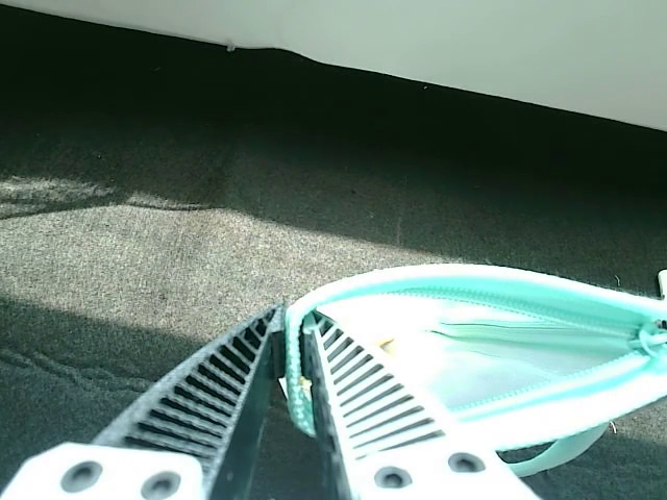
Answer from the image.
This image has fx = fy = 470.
- Give me the range from the camera to the spot at (587, 159). I need it in cm.
- Roughly 34.5 cm
- Estimate depth: the spot at (14, 32). I need it in cm.
- Roughly 36.1 cm
- Give me the range from the camera to the spot at (97, 286). I need it in cm.
- Roughly 31.2 cm
- From this vantage point, how far off is the spot at (63, 284), in cm?
- Roughly 31.2 cm
- Quick one: depth of the spot at (132, 69), in cm?
- Roughly 35.1 cm
- Is the separation between the spot at (100, 268) and the camera under 10 cm?
- No
- In this picture, how far from the camera is the spot at (228, 276), in cm?
- Roughly 32.0 cm
- What's the spatial distance between the spot at (228, 276) and the spot at (132, 69), in cm?
- Roughly 17.4 cm
